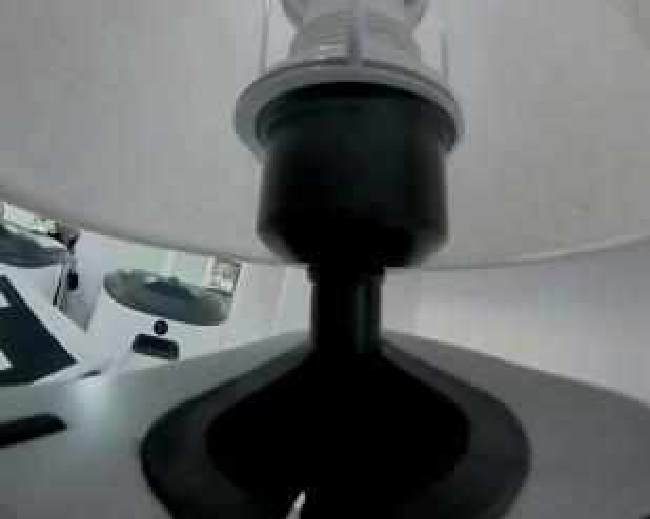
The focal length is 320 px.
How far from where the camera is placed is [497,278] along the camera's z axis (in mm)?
437

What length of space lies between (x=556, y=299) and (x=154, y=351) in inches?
48.11

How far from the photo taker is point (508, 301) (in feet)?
1.361

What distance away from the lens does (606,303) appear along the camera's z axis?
29.5 centimetres

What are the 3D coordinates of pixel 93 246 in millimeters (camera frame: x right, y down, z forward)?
(-1299, -14, 1614)

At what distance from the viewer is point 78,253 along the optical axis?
1541 millimetres

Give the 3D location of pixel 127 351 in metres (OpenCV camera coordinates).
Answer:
(-0.708, 0.360, 1.088)

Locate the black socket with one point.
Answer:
[352, 173]

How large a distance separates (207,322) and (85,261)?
0.926 meters

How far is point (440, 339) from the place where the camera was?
51.1cm

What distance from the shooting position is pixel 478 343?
0.444 m

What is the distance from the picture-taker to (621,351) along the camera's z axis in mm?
272

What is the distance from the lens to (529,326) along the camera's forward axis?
0.380m

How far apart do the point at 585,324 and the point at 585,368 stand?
0.167ft
